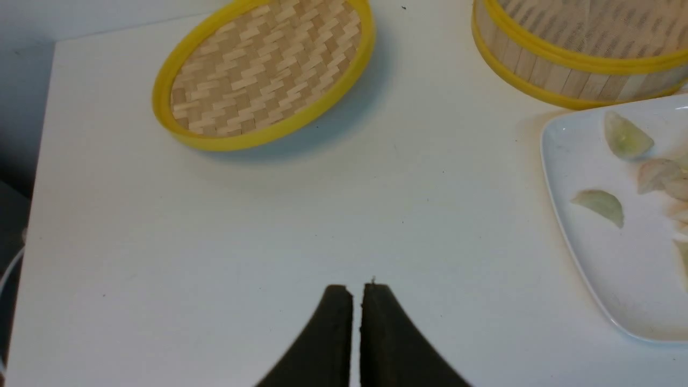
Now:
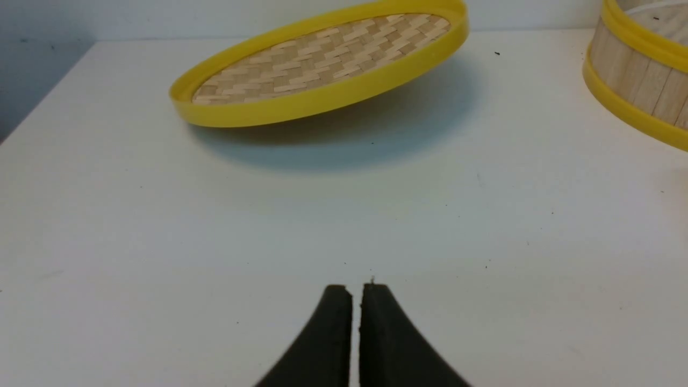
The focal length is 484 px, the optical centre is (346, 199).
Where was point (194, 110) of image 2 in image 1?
[186, 142]
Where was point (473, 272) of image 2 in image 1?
[396, 227]
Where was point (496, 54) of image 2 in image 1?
[403, 8]
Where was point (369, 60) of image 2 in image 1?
[302, 50]
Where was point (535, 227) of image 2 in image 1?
[433, 184]
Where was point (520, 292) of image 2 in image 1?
[424, 236]
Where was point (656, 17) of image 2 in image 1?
out of view
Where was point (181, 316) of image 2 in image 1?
[225, 290]
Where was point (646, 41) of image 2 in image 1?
[505, 24]
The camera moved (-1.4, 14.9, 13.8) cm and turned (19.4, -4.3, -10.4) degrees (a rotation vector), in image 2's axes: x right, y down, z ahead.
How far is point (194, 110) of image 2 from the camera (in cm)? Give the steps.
In image 1: (186, 142)
Lens distortion: small
Without the rotation = (186, 142) rotated by (-19.4, 4.3, 10.4) degrees = (222, 282)
Shift in y = 282 - 110 = 172 px
Pixels from centre = 282 - 199 = 83 px
Depth = (focal length * move down - pixels from centre * move ahead) / shift = (484 * 14.9 - 83 * 13.8) / 172 = (7211.6 - 1145.4) / 172 = 6066.2 / 172 = 35.3 cm
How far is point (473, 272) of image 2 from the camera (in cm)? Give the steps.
In image 1: (396, 227)
Lens distortion: small
Without the rotation = (396, 227) rotated by (-19.4, 4.3, 10.4) degrees = (417, 415)
Shift in y = 415 - 272 = 143 px
Pixels from centre = 415 - 199 = 216 px
Depth = (focal length * move down - pixels from centre * move ahead) / shift = (484 * 14.9 - 216 * 13.8) / 143 = (7211.6 - 2980.8) / 143 = 4230.8 / 143 = 29.6 cm
